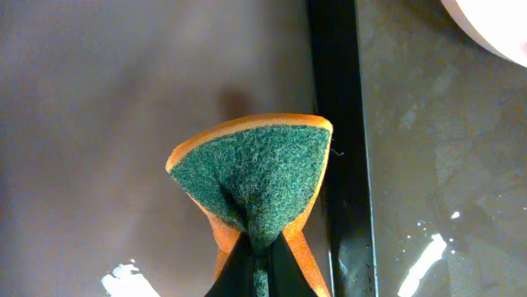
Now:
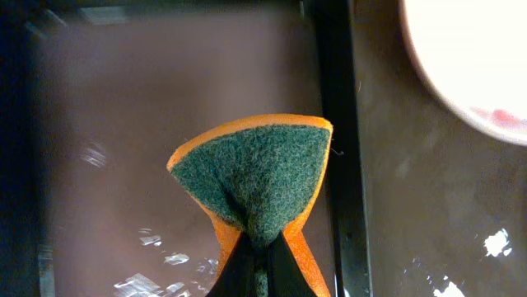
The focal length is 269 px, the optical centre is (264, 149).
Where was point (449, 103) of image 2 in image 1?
[473, 28]
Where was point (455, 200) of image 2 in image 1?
[470, 152]
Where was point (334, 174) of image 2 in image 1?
hidden
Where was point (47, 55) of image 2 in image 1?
out of view
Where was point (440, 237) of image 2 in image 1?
[450, 195]
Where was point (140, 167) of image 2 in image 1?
[84, 131]
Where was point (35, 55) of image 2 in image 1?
out of view
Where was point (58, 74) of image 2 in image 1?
out of view
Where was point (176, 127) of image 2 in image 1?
[125, 78]
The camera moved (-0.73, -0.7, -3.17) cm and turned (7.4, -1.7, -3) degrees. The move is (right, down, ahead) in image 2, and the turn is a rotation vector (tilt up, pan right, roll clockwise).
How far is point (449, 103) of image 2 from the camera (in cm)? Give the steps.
Same point in image 1: (473, 28)
Lens distortion: small
With the camera's turn undone = (473, 28) rotated by (-7.4, 1.7, 3) degrees = (481, 76)
Shift in x = 481 - 449 = 32 px
Pixels from centre = 481 - 264 = 217 px
Depth = (focal length × move right - pixels from centre × move ahead) / shift = (269 × (-0.73) - 217 × (-3.17)) / 32 = (-196.37 - (-687.89)) / 32 = 491.52 / 32 = 15.4 cm
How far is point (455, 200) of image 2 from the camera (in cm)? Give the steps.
Same point in image 1: (470, 152)
Lens distortion: small
With the camera's turn undone = (470, 152) rotated by (-7.4, 1.7, 3) degrees = (484, 199)
Shift in x = 484 - 455 = 29 px
Pixels from centre = 484 - 264 = 220 px
Depth = (focal length × move right - pixels from centre × move ahead) / shift = (269 × (-0.73) - 220 × (-3.17)) / 29 = (-196.37 - (-697.4)) / 29 = 501.03 / 29 = 17.3 cm
